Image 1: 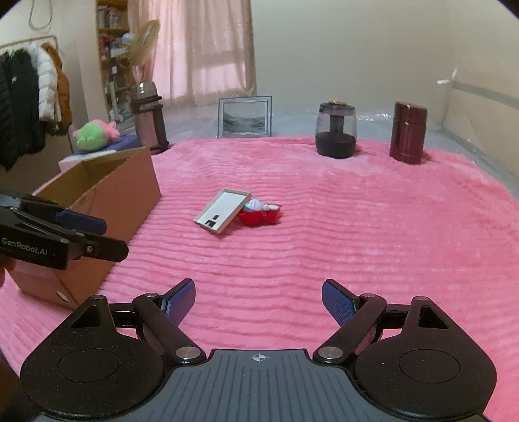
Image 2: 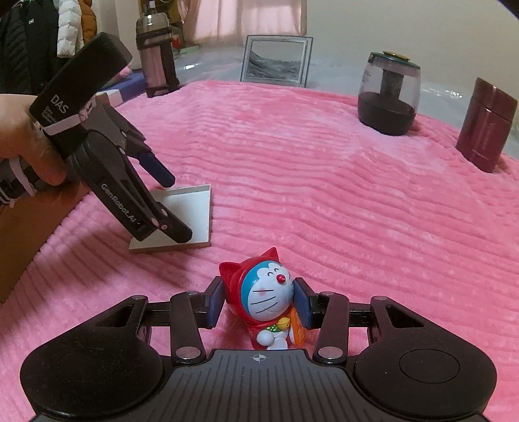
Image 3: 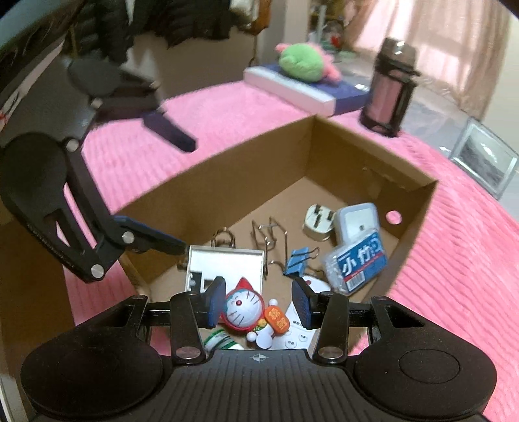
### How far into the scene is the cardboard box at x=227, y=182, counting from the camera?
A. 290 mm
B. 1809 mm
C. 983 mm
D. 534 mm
A

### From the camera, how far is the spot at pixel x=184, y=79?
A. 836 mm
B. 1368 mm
B

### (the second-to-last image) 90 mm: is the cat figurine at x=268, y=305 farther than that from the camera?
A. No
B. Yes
B

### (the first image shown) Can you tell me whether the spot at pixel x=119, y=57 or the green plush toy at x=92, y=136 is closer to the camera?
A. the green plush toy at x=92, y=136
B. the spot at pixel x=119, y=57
A

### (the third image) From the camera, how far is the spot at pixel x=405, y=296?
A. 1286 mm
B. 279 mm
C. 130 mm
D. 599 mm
B

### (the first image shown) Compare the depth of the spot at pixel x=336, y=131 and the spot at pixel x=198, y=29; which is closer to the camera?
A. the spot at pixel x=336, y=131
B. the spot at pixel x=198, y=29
A

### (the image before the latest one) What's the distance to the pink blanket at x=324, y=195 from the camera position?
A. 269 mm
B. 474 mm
A

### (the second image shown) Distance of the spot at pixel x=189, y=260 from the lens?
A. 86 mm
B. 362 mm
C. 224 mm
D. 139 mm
C

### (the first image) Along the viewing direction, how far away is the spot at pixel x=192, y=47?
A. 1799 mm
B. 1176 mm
A

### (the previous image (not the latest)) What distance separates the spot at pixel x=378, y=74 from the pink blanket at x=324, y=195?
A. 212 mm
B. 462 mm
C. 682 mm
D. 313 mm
D

